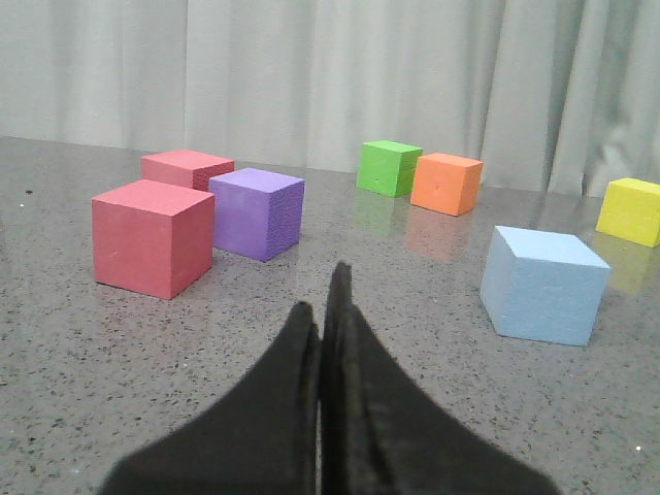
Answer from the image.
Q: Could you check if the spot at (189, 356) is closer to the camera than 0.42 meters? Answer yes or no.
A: Yes.
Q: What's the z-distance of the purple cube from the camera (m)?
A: 0.406 meters.
